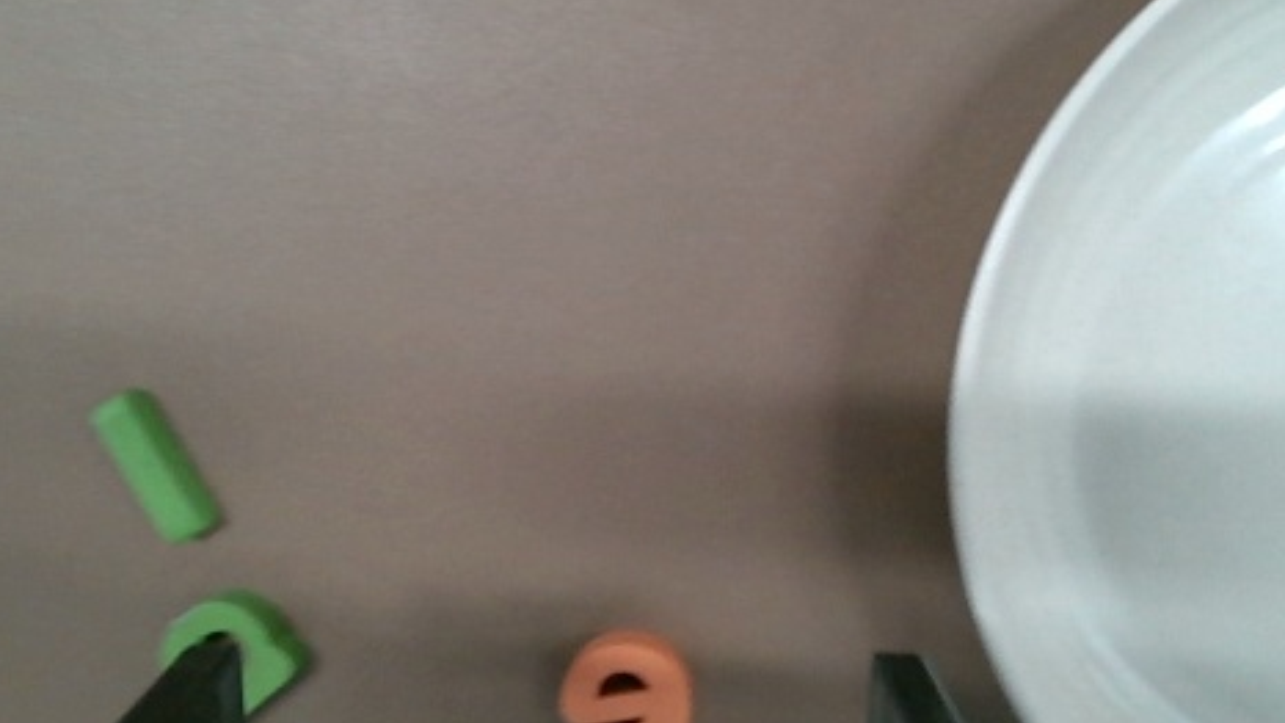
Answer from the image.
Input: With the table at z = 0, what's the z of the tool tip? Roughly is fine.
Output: 51 mm
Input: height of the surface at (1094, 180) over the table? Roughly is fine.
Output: 16 mm
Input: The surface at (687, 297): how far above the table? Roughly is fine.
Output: 0 mm
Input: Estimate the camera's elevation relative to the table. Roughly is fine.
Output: 210 mm
